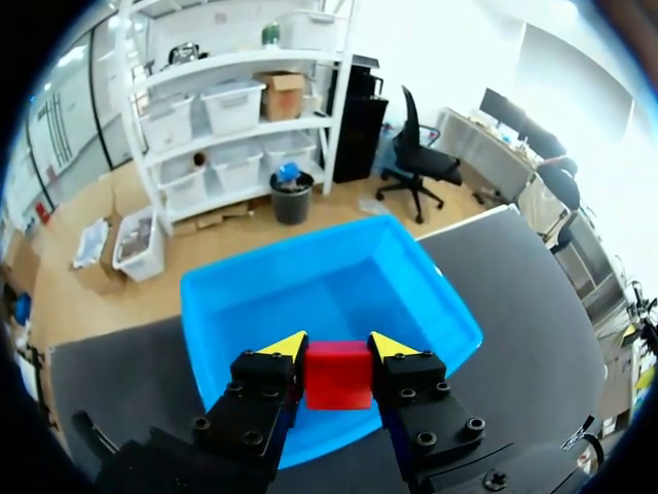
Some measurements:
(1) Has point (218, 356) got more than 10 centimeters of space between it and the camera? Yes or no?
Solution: Yes
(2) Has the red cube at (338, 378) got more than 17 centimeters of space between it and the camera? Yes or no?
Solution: No
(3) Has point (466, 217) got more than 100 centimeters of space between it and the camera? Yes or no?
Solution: Yes
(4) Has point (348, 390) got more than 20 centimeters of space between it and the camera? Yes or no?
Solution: No
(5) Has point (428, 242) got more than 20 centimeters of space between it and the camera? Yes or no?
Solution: Yes
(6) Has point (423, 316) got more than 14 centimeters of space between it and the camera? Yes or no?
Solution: Yes
